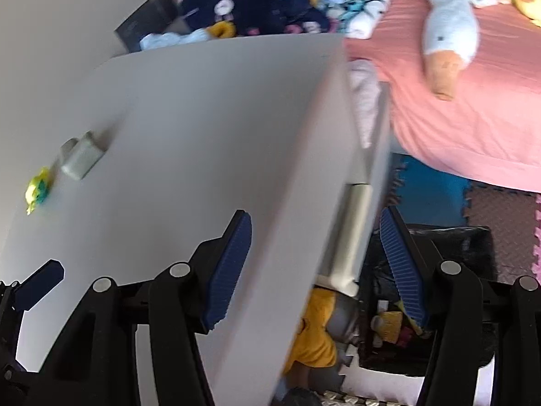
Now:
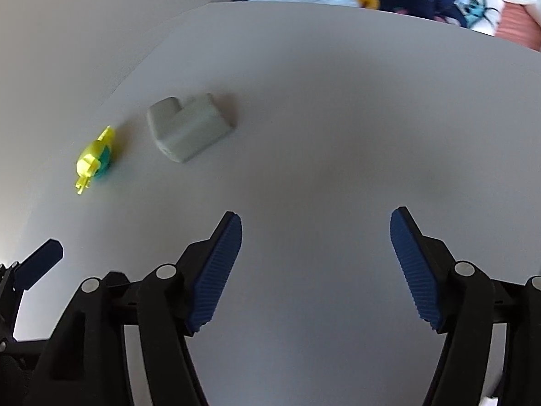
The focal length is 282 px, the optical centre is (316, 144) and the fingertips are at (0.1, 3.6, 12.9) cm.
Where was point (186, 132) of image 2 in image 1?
[76, 158]
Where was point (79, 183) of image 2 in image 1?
[29, 208]
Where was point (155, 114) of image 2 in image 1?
[63, 151]
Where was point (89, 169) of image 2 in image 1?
[32, 195]
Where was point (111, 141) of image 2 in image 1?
[47, 176]
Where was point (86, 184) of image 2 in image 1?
[32, 207]
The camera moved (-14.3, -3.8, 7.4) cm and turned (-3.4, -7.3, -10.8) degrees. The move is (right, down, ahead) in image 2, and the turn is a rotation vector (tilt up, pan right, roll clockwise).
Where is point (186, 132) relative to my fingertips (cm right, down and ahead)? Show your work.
In image 1: (76, 158)
Lens distortion: too large to triangulate
Depth by eye ≈ 19.0 cm
Right of the camera ≈ -9.5 cm
Down from the camera ≈ -0.9 cm
From the fingertips = (right, down, depth) − fingertips = (-9.5, -0.9, 19.0) − (0.1, 3.6, 12.9) = (-9.6, -4.5, 6.1) cm
Between the fingers? no
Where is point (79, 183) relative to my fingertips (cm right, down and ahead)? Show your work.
In image 1: (29, 208)
Lens distortion: too large to triangulate
Depth by eye ≈ 20.5 cm
Right of the camera ≈ -23.7 cm
Down from the camera ≈ 3.9 cm
From the fingertips = (right, down, depth) − fingertips = (-23.7, 3.9, 20.5) − (0.1, 3.6, 12.9) = (-23.8, 0.3, 7.6) cm
Between the fingers? no
